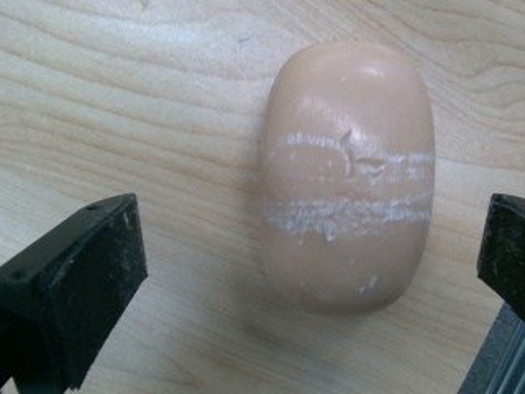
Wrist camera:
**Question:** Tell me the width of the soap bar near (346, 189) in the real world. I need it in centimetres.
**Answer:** About 5.5 centimetres across.

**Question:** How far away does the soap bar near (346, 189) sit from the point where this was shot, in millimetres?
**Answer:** Estimated at 107 millimetres.

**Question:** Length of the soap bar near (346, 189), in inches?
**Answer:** I'd put the soap bar near (346, 189) at 3.4 inches.

